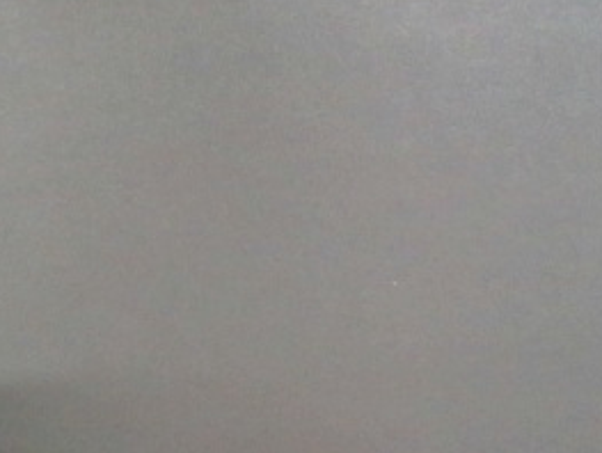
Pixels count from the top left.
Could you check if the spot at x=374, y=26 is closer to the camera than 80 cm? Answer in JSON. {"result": true}
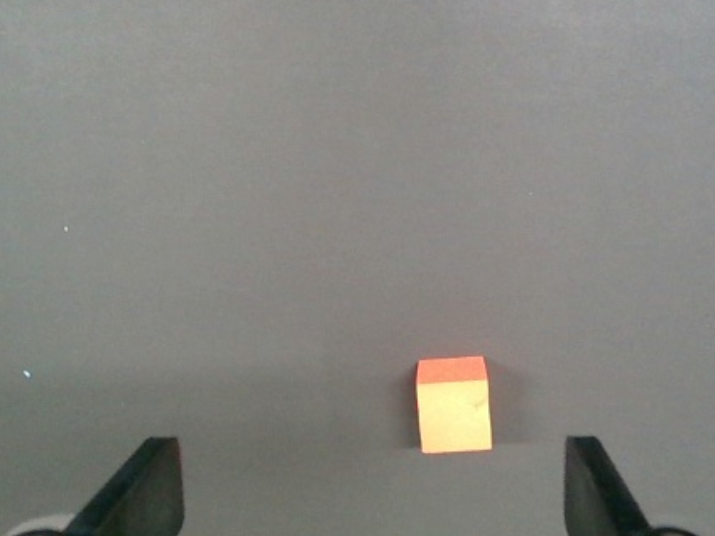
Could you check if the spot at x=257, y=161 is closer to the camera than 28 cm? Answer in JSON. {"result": false}
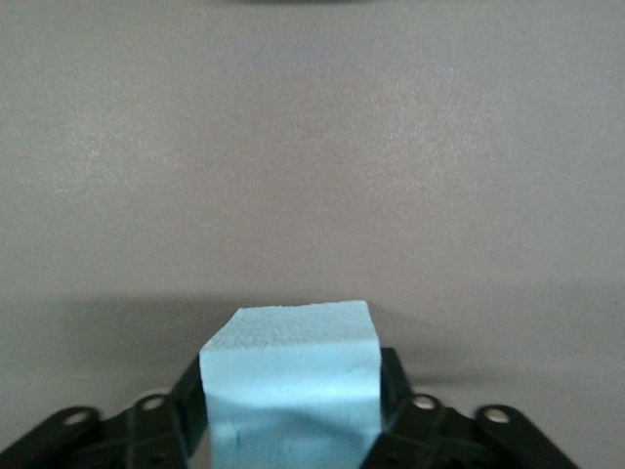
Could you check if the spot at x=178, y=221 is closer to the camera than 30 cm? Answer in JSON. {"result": true}
